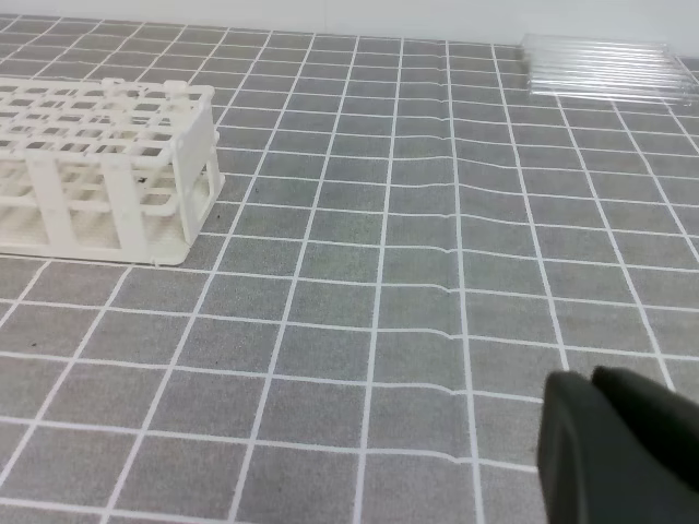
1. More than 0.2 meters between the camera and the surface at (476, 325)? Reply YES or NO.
YES
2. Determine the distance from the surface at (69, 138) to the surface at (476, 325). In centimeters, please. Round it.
24 centimeters
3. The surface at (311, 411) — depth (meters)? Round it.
0.30 meters
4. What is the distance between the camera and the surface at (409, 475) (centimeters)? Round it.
27 centimeters
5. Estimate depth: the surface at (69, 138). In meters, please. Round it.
0.36 meters
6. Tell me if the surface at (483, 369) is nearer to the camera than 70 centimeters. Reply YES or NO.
YES
